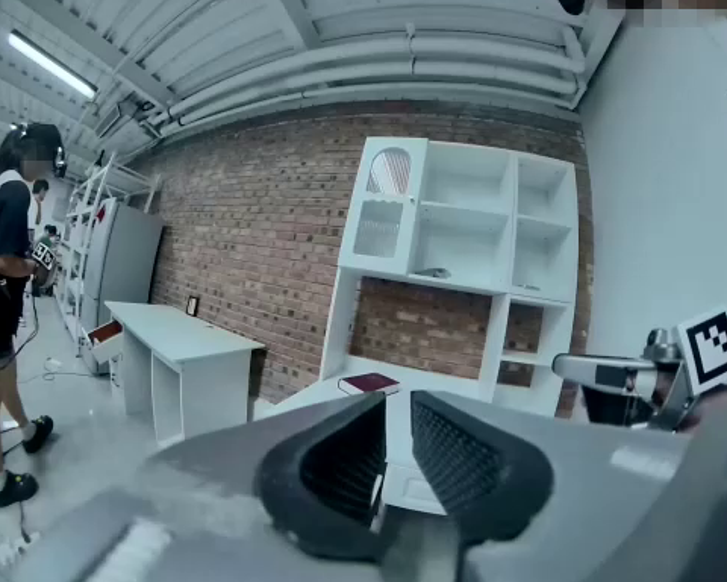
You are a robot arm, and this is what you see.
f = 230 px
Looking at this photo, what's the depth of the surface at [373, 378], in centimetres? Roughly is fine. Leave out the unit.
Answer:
98
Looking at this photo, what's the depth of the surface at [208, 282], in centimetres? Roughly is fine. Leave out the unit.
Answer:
161
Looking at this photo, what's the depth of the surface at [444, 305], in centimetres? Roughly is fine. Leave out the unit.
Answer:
112
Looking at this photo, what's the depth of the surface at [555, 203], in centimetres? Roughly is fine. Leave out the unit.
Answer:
83
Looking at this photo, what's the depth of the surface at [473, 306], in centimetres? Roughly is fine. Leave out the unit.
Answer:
107
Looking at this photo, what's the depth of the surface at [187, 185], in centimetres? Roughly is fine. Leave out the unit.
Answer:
183
